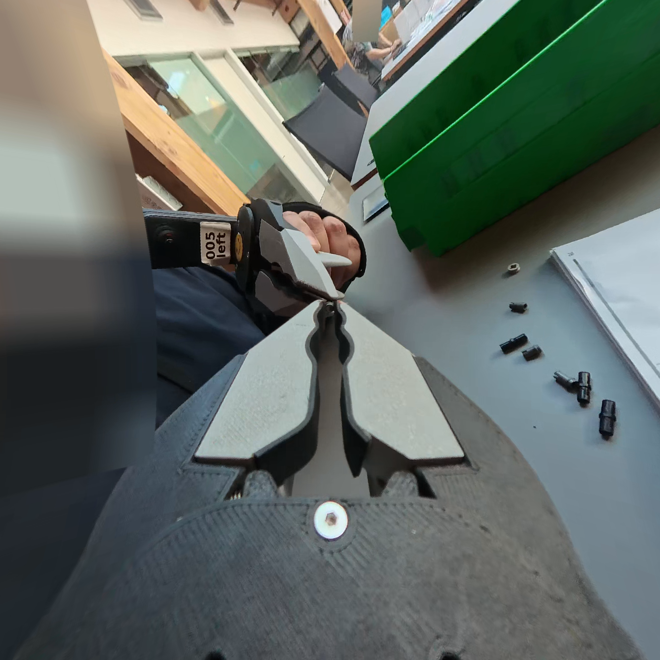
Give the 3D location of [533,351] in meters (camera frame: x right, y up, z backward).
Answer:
(0.123, -0.013, -0.167)

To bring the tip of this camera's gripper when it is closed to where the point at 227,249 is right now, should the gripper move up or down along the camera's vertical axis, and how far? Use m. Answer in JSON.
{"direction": "up", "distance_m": 0.063}

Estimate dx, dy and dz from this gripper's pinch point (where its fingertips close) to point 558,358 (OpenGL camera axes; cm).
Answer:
(13.2, -3.0, -0.7)

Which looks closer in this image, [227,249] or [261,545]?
[261,545]

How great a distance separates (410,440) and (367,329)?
5.0 cm

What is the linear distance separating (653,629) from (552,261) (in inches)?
7.52

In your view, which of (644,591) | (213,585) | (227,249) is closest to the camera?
(213,585)

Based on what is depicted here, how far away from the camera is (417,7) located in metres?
2.621

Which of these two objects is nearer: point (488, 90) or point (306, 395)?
point (306, 395)

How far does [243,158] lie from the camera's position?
368.8 centimetres

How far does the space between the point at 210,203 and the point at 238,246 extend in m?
0.683

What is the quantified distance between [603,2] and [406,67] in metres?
2.823

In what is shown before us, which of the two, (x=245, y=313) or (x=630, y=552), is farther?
(x=245, y=313)

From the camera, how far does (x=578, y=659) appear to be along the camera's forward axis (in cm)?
3.6

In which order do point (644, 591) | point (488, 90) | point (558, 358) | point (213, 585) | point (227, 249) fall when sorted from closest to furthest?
point (213, 585)
point (644, 591)
point (558, 358)
point (227, 249)
point (488, 90)

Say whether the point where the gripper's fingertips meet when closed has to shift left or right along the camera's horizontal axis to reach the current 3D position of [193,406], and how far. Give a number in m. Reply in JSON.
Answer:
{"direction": "left", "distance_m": 0.037}

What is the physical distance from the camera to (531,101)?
0.196m

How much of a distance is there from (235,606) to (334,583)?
0.58 inches

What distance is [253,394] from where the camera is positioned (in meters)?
0.080

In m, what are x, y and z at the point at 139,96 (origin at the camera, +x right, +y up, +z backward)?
(-0.519, 0.636, -0.753)

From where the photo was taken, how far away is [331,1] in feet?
13.390

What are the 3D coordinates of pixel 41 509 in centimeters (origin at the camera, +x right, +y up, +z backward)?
(-20.4, -12.6, -19.5)

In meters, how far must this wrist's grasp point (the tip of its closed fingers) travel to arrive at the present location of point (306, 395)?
0.080

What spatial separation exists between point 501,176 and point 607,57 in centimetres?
8.0

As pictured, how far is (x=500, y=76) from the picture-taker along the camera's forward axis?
0.330 metres

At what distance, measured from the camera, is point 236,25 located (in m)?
4.122

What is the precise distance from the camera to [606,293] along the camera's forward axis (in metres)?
0.157
